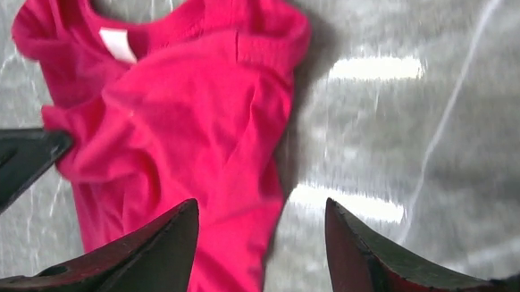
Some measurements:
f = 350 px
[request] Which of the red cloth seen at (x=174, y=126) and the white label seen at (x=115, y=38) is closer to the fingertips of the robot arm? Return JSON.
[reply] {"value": "red cloth"}
